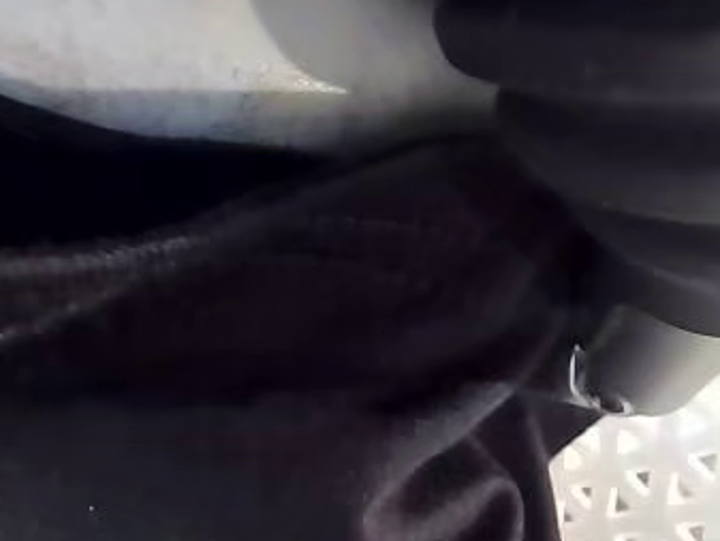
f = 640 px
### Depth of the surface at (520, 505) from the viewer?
4.0 inches.

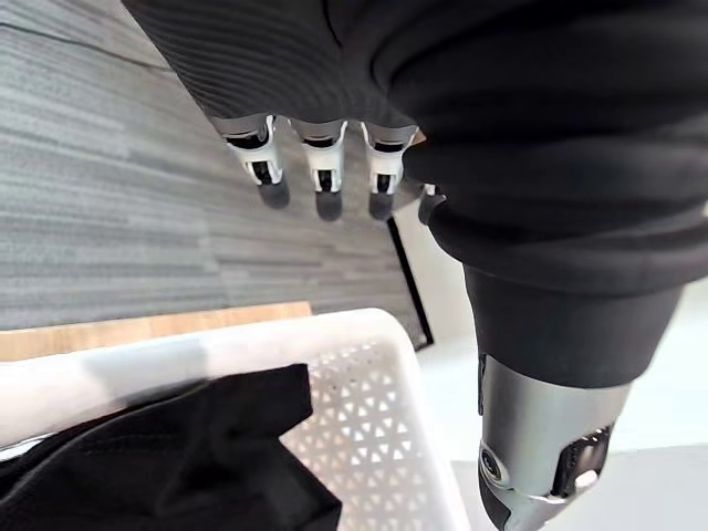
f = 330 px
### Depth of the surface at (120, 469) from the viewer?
3.7 inches.

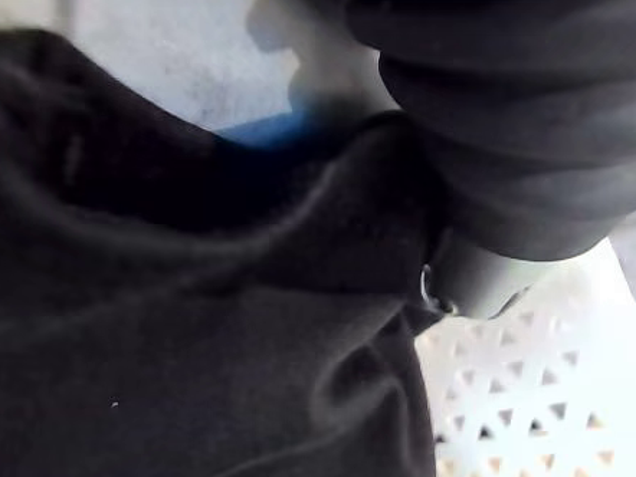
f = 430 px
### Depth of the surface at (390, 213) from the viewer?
3.3 inches.

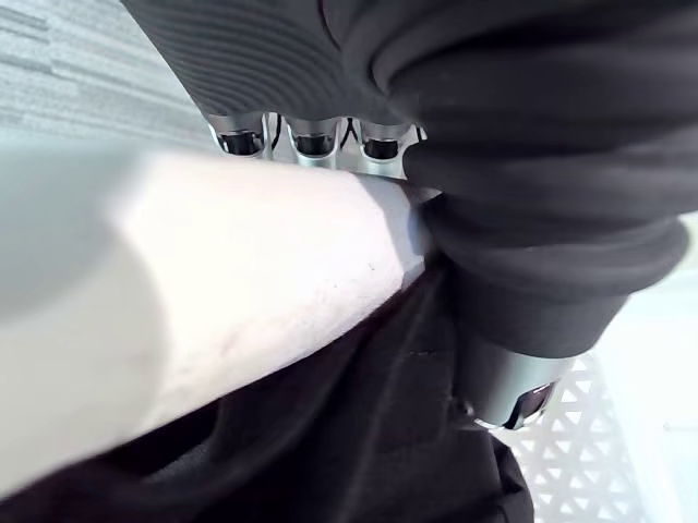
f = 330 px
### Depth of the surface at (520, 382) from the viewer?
3.0 inches.

